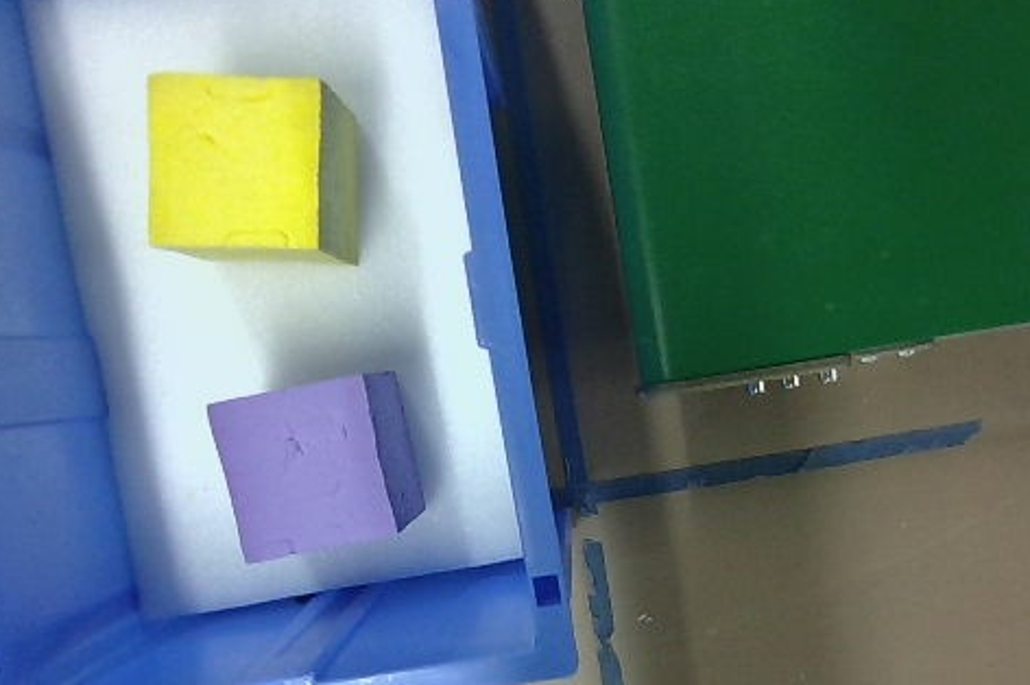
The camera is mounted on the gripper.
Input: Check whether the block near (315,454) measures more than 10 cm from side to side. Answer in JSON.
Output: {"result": false}
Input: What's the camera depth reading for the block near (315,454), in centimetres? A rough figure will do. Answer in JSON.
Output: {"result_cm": 36}
